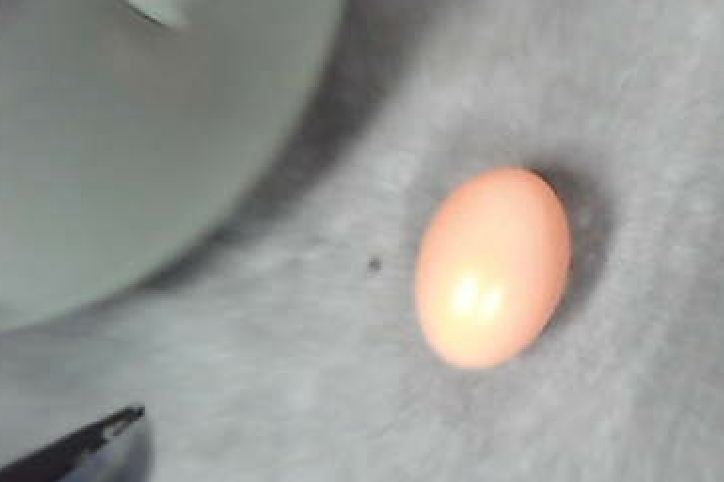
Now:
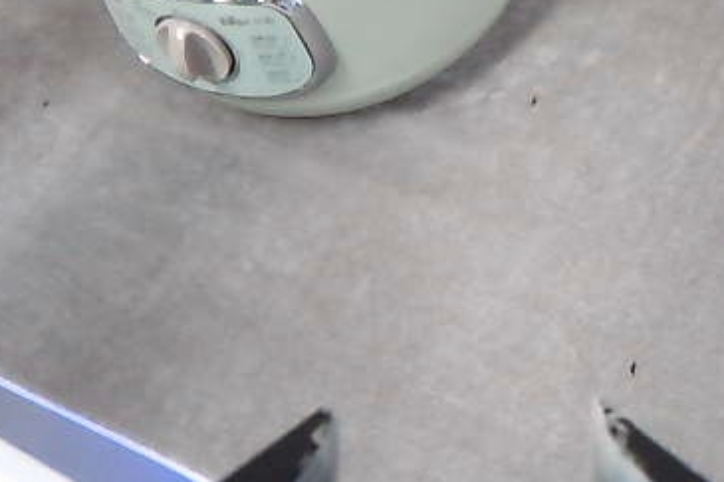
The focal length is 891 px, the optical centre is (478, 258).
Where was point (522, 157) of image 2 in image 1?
[354, 385]
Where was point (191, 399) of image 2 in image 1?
out of view
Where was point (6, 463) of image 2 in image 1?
out of view
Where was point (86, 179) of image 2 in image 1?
out of view
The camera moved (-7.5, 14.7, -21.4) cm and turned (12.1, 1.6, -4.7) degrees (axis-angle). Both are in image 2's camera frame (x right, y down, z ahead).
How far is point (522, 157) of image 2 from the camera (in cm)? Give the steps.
Match in image 1: (354, 385)
Lens distortion: small
With the camera's turn undone = (354, 385) rotated by (-12.1, -1.6, 4.7) degrees = (302, 574)
Shift in y = 574 - 157 = 417 px
Pixels from centre = 574 - 258 = 316 px
Depth = (focal length * move down - pixels from centre * move ahead) / shift = (891 * 14.7 - 316 * (-21.4)) / 417 = (13097.7 - (-6762.4)) / 417 = 19860.1 / 417 = 47.6 cm
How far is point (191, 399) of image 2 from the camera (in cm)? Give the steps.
Match in image 1: out of view, so can't triangulate
Estimated depth: about 44.2 cm
